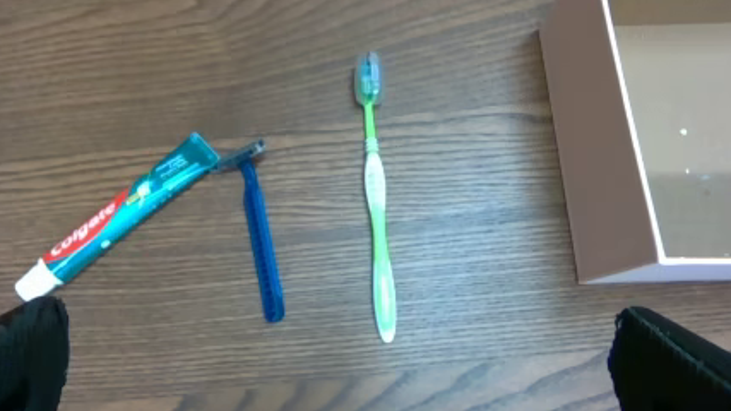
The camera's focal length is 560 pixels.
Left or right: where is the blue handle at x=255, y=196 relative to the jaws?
Left!
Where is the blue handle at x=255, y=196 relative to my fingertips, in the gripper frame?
5.7 cm to the left, 13.0 cm down, 24.0 cm forward
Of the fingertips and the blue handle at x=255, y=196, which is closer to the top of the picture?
The blue handle at x=255, y=196
